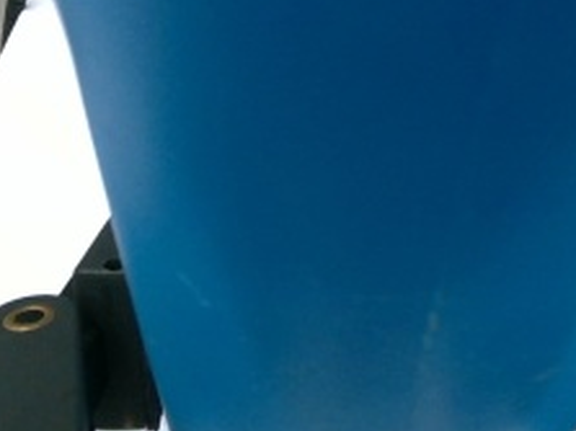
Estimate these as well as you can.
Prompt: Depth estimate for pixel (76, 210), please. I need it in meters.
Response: 0.223 meters

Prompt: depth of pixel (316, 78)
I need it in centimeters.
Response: 3.9 centimeters

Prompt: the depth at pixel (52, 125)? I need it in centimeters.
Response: 26.7 centimeters

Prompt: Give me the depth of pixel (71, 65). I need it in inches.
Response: 12.2 inches

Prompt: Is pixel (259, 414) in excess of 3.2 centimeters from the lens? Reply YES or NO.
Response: YES

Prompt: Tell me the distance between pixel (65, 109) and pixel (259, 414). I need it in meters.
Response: 0.250 meters

